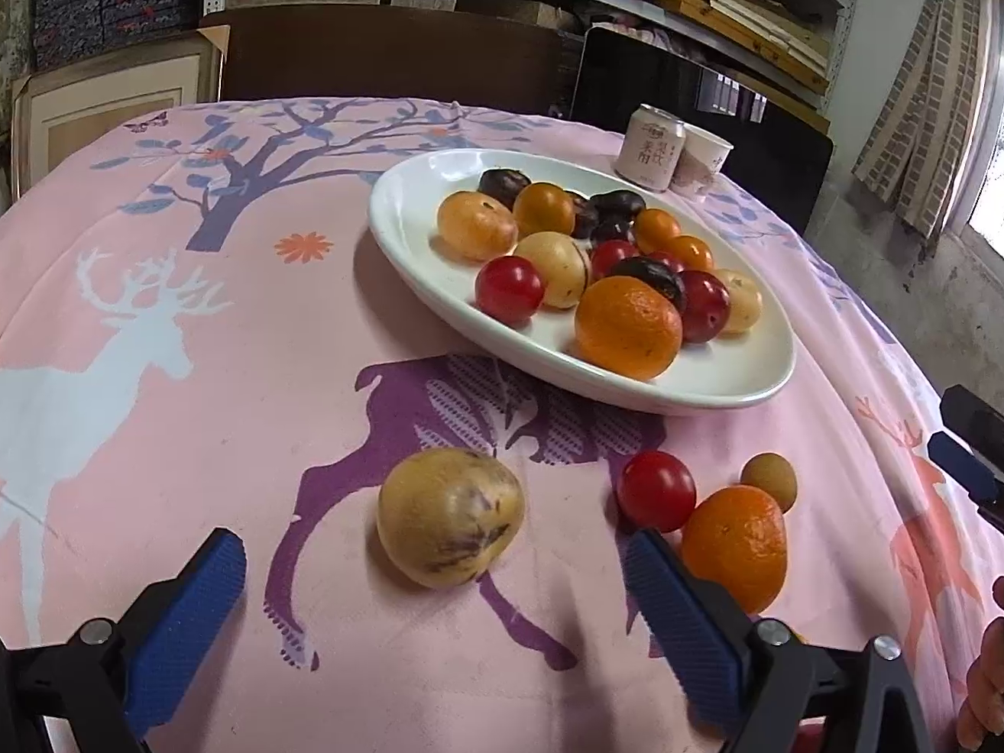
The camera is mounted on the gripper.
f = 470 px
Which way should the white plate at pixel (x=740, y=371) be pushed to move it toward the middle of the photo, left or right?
Left
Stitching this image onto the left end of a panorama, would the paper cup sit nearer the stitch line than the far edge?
Yes
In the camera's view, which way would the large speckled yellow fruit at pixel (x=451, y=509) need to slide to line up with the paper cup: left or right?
Right
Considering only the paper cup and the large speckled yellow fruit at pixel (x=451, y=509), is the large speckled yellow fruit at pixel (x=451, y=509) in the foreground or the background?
The foreground
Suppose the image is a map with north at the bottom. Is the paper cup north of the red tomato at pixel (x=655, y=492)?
No
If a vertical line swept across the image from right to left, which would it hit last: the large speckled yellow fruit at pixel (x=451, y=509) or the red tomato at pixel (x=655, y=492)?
The large speckled yellow fruit
